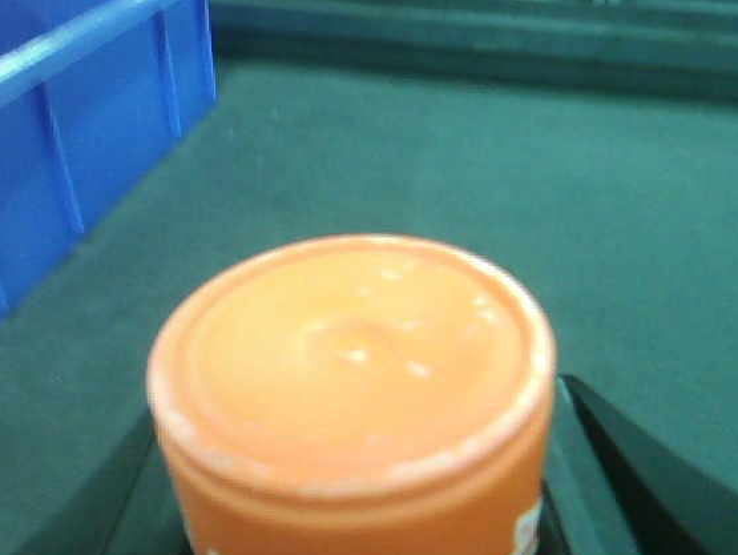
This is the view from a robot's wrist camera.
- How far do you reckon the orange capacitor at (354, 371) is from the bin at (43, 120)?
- Roughly 48.0 centimeters.
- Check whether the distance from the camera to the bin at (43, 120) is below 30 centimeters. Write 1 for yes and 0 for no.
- 0
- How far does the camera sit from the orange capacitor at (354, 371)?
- Maybe 7.8 centimeters.
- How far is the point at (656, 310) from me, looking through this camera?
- It's 51.1 centimeters away.
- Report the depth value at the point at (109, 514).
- Maybe 8.0 centimeters.
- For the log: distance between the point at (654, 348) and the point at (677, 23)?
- About 57.6 centimeters, straight-line.
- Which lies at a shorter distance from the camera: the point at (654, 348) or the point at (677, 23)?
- It looks like the point at (654, 348) is nearer.
